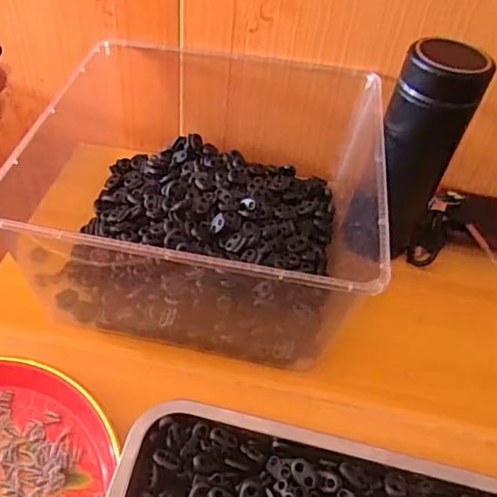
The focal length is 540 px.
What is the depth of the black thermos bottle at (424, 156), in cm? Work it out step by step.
Endpoints: (462, 43), (391, 258)
Real size ≈ 21.5 cm
Size in pixels = √((462 - 391)² + (258 - 43)²) = 226 px
Distance from the camera = focal length × real size / size in pixels = 540 × 21.5 / 226 = 51.4 cm
